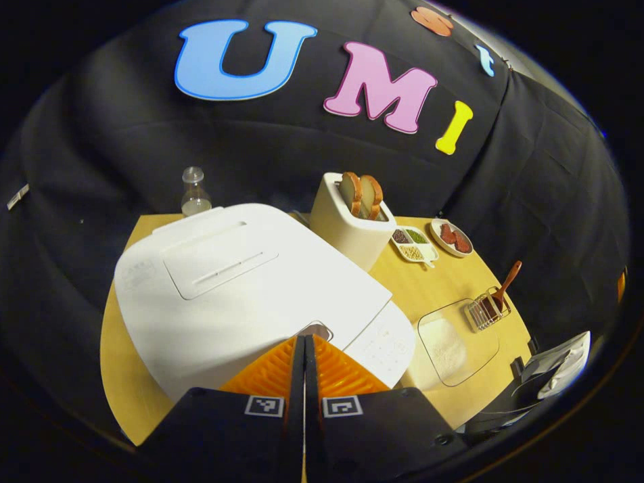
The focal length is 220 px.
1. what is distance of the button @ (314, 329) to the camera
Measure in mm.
160
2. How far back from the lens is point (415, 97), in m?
0.465
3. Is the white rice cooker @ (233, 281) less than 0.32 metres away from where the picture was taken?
yes
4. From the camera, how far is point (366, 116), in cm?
50.1
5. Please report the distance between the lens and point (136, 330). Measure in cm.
11.0
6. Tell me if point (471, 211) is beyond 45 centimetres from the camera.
yes
